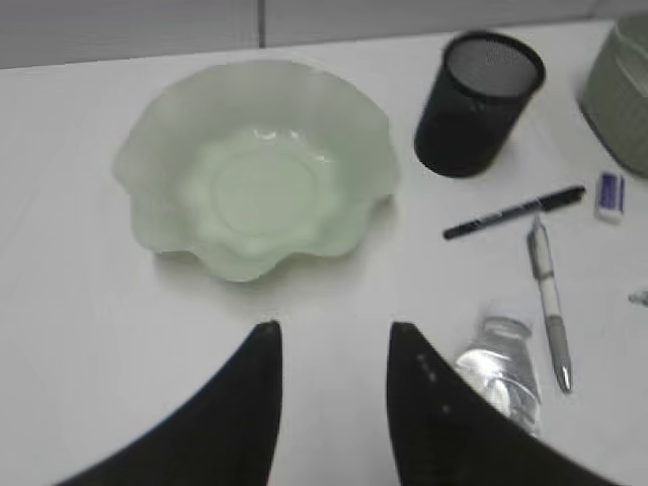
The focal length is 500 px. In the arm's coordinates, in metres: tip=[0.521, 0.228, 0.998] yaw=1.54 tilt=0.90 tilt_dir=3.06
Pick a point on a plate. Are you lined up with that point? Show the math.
Plate: pixel (254, 167)
Where the gripper would land if it went straight down: (302, 461)
Gap right in the picture ≈ -0.050 m
Gap up in the picture ≈ 0.236 m
Picture right, in the arm's axes = (cos(yaw), sin(yaw)) = (cos(1.54), sin(1.54)) = (0.031, 1.000)
Picture up, in the arm's axes = (-sin(yaw), cos(yaw)) = (-1.000, 0.031)
Move = gap right · picture right + gap up · picture up = -0.050 · (0.031, 1.000) + 0.236 · (-1.000, 0.031) = (-0.238, -0.043) m
New position = tip + move = (0.521, 0.228) + (-0.238, -0.043) = (0.283, 0.185) m
Length of the move = √((-0.238)² + (-0.043)²) = 0.242 m
Lined up (within 0.02 m)? 0.242 ≥ 0.02, so no
